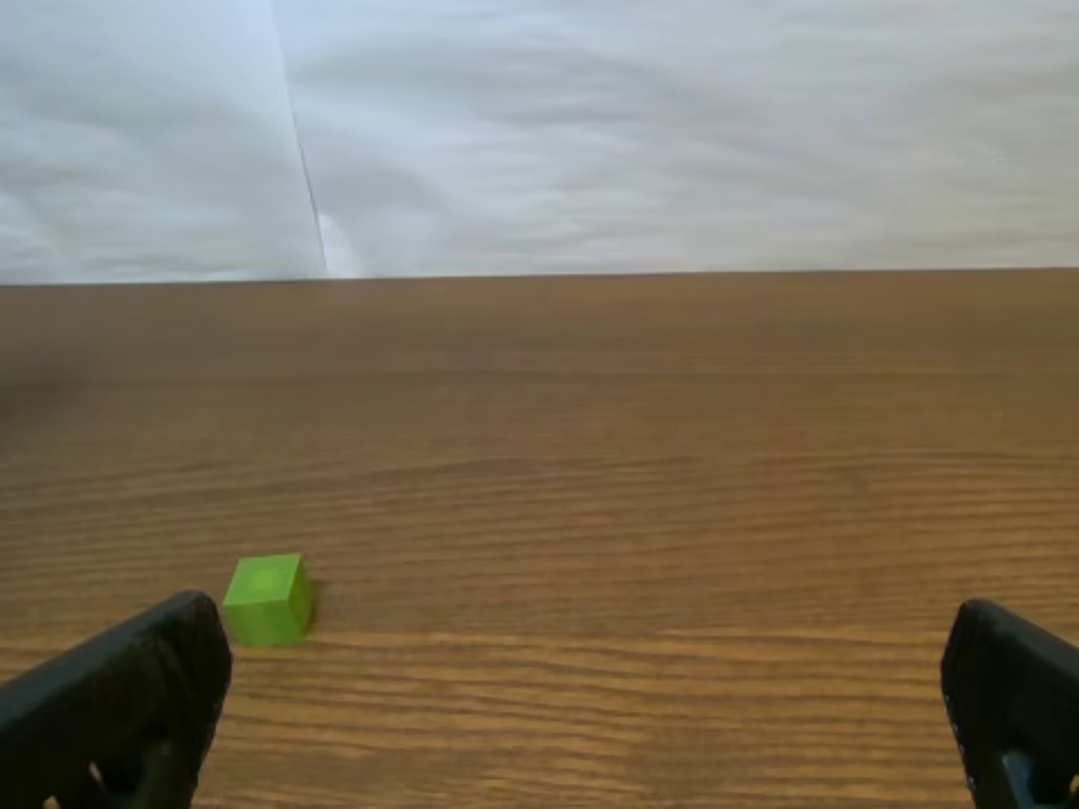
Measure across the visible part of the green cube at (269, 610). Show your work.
Real size ≈ 3.5 cm
Endpoints: (265, 558), (272, 643)
Size in the image = √((272 - 265)² + (643 - 558)²) = 85 px
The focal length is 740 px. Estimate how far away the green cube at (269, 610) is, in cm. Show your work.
Depth = focal length × real size / size in the image = 740 × 3.5 / 85 = 30.5 cm
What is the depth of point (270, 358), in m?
0.525
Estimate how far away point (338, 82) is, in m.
0.556
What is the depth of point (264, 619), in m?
0.299
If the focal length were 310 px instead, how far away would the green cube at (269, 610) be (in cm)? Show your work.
Depth = focal length × real size / size in the image = 310 × 3.5 / 85 = 12.8 cm
